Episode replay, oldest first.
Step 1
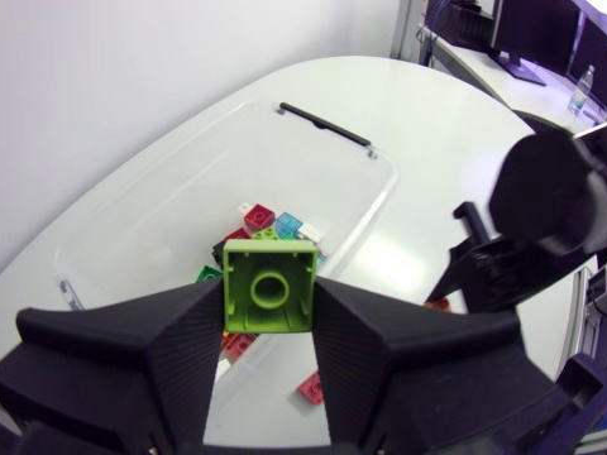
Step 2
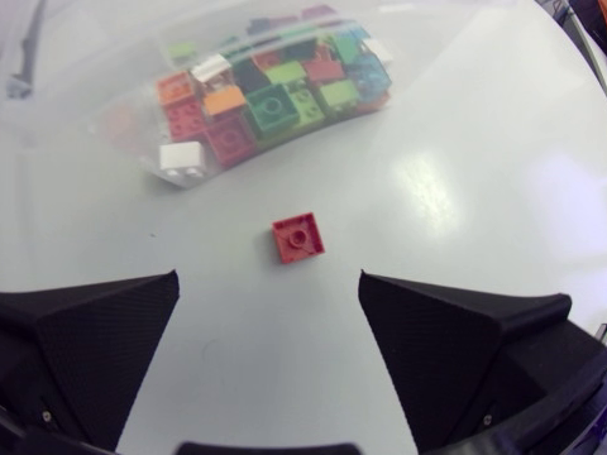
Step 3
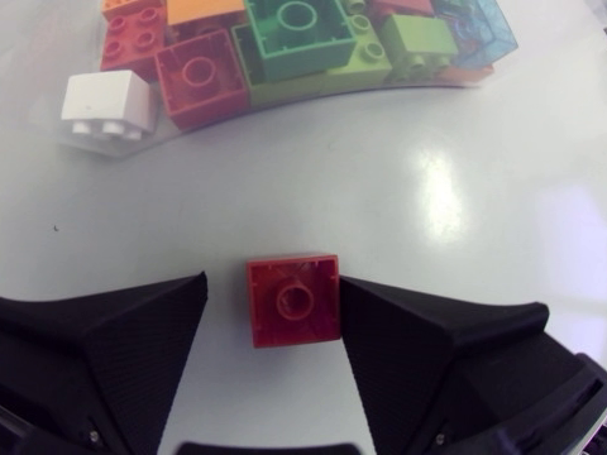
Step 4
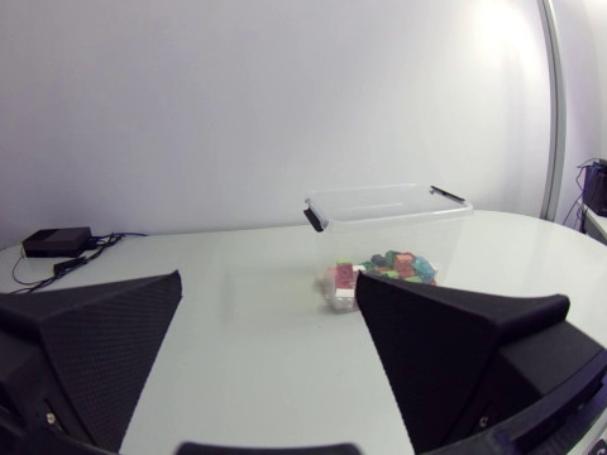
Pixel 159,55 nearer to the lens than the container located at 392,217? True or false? False.
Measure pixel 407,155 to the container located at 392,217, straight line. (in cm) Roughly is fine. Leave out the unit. 56
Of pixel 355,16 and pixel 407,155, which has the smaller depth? pixel 355,16
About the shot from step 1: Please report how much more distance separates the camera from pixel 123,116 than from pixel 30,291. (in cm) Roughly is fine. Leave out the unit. 12
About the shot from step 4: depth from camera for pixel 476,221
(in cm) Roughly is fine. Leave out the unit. 86
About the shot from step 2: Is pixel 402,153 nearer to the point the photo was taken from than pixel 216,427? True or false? False.
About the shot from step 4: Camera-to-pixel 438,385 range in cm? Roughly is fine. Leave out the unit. 6
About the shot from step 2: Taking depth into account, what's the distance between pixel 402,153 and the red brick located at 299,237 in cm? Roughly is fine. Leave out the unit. 13
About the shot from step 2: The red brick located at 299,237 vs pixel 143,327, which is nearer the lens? pixel 143,327
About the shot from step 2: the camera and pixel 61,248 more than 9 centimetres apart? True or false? True.
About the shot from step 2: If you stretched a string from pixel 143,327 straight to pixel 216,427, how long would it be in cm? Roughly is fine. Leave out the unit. 20
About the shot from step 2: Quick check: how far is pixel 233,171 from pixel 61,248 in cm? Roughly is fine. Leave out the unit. 19
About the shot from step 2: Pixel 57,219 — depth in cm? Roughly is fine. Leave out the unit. 21
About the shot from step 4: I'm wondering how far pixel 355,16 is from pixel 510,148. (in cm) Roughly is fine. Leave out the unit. 83
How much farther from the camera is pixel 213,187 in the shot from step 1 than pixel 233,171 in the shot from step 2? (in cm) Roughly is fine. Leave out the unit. 7
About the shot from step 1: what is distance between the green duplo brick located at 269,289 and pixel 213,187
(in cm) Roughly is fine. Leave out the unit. 24
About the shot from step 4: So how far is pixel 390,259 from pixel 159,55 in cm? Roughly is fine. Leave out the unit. 78
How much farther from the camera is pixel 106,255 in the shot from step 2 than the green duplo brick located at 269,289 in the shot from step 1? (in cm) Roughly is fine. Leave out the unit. 11
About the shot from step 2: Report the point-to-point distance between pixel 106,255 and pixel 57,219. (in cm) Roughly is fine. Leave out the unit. 8
